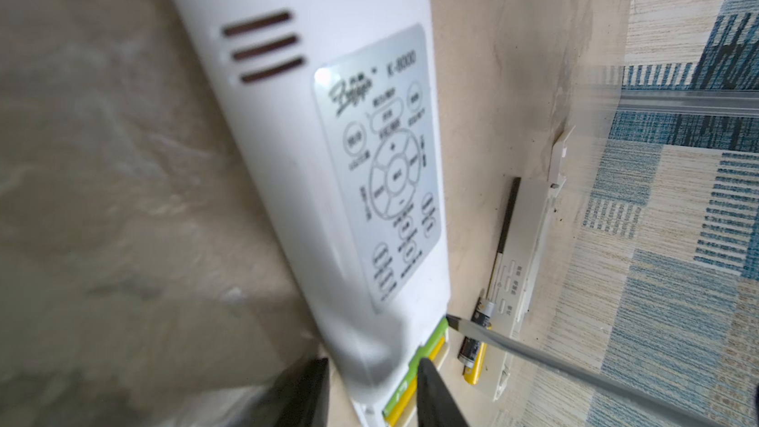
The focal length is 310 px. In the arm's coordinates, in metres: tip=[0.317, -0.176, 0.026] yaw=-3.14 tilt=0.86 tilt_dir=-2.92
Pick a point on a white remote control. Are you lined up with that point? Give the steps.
White remote control: at (310, 78)
Going straight down, the gripper lands at: (367, 377)
Gap right in the image ≈ -0.021 m
Gap up in the image ≈ 0.080 m
Image right, in the arm's axes = (cos(yaw), sin(yaw)) = (cos(-3.14), sin(-3.14)) = (-1.000, -0.002)
Image up, in the arm's axes = (-sin(yaw), cos(yaw)) = (0.002, -1.000)
Move = gap right × image right + gap up × image up = -0.021 × (-1.000, -0.002) + 0.080 × (0.002, -1.000) = (0.021, -0.080) m
Target = tip + move = (0.317, -0.176) + (0.021, -0.080) = (0.338, -0.256) m
Length of the move = √(0.021² + (-0.080)²) = 0.083 m
Lined up (within 0.02 m)? 0.083 ≥ 0.02, so no
